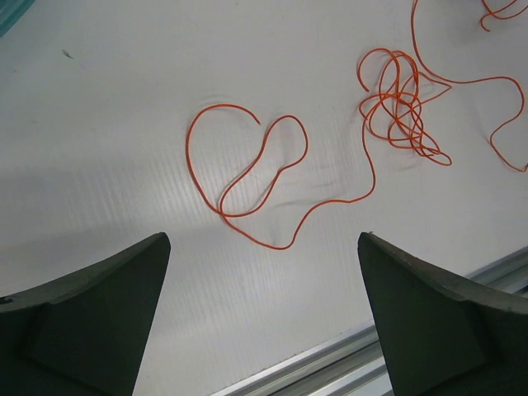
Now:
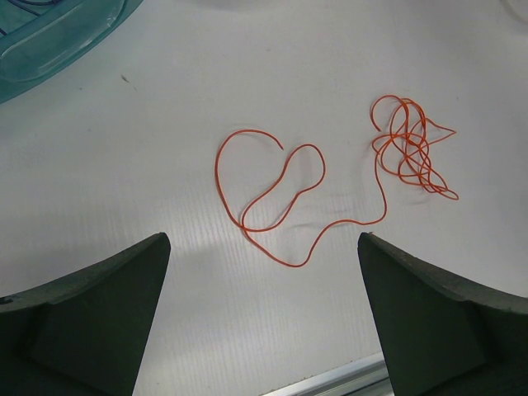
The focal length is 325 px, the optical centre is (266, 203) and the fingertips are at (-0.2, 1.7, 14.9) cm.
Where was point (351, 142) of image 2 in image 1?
[336, 107]
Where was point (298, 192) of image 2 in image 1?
[279, 170]
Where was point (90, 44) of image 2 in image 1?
[10, 18]
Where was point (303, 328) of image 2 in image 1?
[291, 308]
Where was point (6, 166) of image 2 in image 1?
out of view
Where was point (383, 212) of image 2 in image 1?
[371, 184]
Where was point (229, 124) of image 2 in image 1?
[197, 99]
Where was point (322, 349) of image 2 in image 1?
[311, 325]
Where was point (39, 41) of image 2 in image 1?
out of view
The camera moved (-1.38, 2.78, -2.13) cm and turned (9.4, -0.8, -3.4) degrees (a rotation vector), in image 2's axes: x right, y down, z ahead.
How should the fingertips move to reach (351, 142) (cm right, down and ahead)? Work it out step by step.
In image 1: (336, 107)
Lens distortion: small
With the camera's turn undone = (336, 107) rotated by (-9.4, 0.8, 3.4) degrees = (342, 167)
Shift in y = 167 - 142 = 25 px
Pixels from centre = 167 - 203 = -36 px
Depth = (focal length × move down - pixels from centre × move ahead) / shift = (325 × 2.78 - (-36) × (-2.13)) / 25 = (903.5 - 76.68) / 25 = 826.82 / 25 = 33.1 cm
Right of the camera = (x - centre x) × depth / focal length = (351 - 266) × 33.1 / 325 = 8.7 cm
Down from the camera = (y - centre y) × depth / focal length = (142 - 203) × 33.1 / 325 = -6.2 cm
Offset = (right, down, depth) - fingertips = (8.7, -6.2, 33.1) - (-0.2, 1.7, 14.9) = (8.9, -7.9, 18.2) cm
Between the fingers? no
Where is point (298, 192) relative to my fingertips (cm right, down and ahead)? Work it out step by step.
In image 1: (279, 170)
Lens distortion: small
With the camera's turn undone = (279, 170) rotated by (-9.4, 0.8, 3.4) degrees = (284, 224)
Shift in y = 224 - 192 = 32 px
Pixels from centre = 224 - 203 = 21 px
Depth = (focal length × move down - pixels from centre × move ahead) / shift = (325 × 2.78 - 21 × (-2.13)) / 32 = (903.5 - (-44.73)) / 32 = 948.23 / 32 = 29.6 cm
Right of the camera = (x - centre x) × depth / focal length = (298 - 266) × 29.6 / 325 = 2.9 cm
Down from the camera = (y - centre y) × depth / focal length = (192 - 203) × 29.6 / 325 = -1.0 cm
Offset = (right, down, depth) - fingertips = (2.9, -1.0, 29.6) - (-0.2, 1.7, 14.9) = (3.1, -2.7, 14.7) cm
Between the fingers? no
